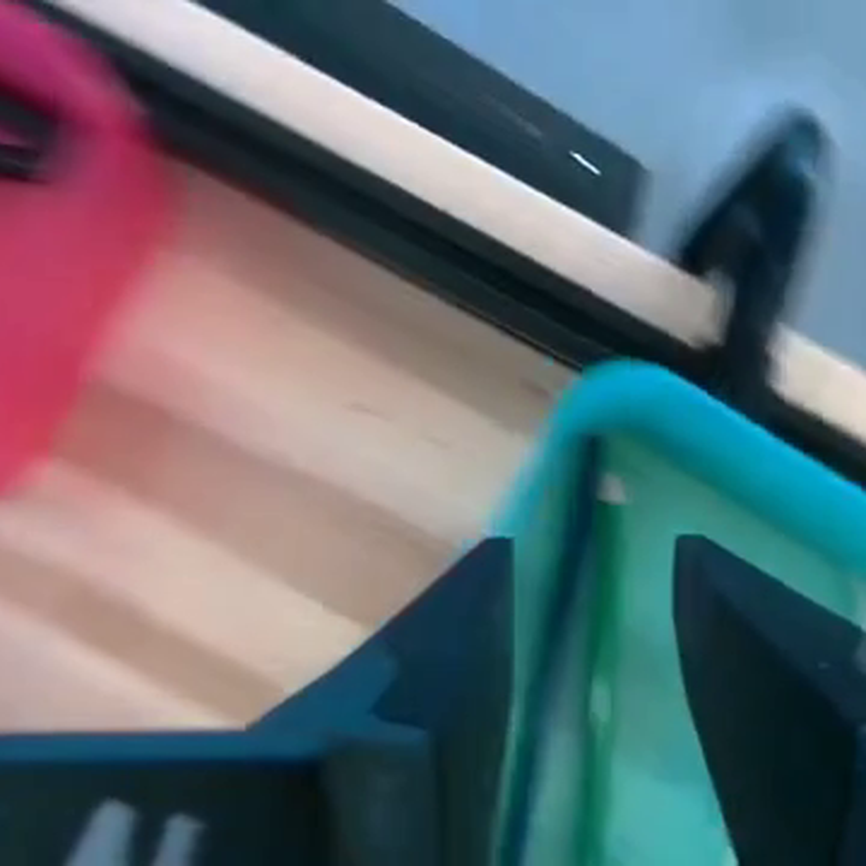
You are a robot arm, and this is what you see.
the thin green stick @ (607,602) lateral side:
Right.
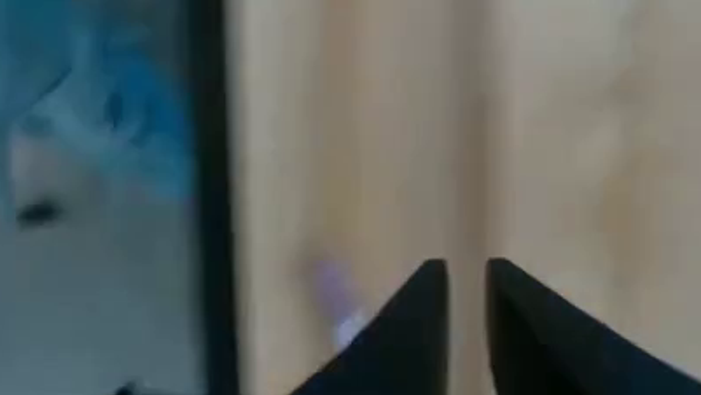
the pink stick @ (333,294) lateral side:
Left.
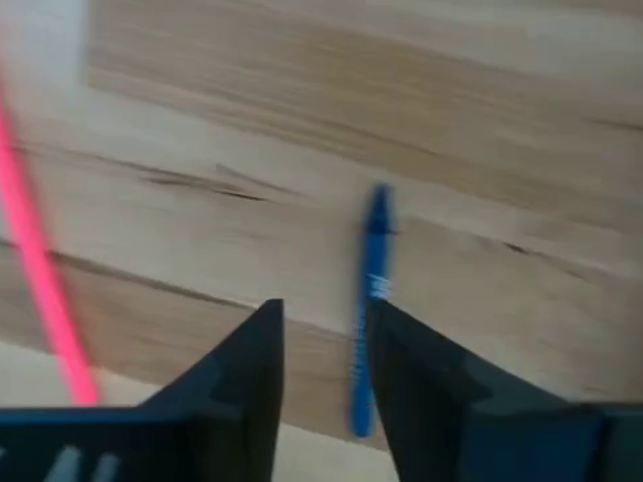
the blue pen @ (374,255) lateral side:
Right.
